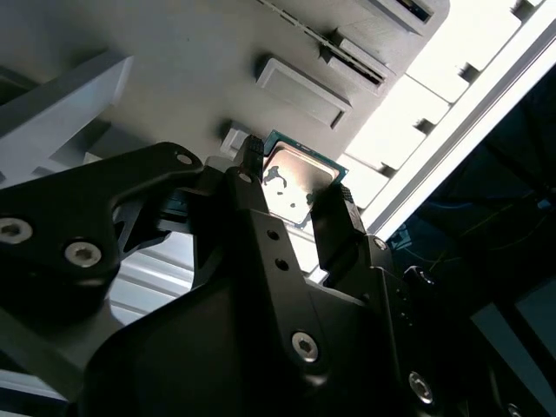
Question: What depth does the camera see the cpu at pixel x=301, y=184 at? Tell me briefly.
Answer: 14.9cm.

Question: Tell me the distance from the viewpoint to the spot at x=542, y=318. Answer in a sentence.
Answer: The spot at x=542, y=318 sits about 119.1cm away.

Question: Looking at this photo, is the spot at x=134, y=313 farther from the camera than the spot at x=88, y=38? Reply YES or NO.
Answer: YES

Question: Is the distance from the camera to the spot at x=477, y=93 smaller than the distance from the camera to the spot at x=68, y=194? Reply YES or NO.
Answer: NO

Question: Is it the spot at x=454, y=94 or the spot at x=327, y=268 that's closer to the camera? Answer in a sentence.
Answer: That would be the spot at x=327, y=268.

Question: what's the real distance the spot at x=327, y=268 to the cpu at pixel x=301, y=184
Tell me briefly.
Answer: Roughly 3.8cm in a straight line.

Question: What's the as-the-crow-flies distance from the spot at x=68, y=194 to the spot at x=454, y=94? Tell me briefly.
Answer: 22.9cm or so.

